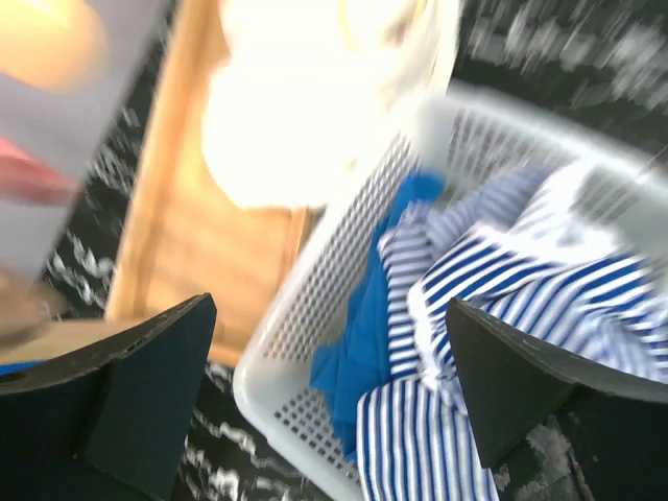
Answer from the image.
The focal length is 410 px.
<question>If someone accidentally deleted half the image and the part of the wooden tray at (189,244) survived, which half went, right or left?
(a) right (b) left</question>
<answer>(a)</answer>
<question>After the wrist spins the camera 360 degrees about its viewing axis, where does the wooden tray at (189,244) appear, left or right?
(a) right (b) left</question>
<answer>(b)</answer>
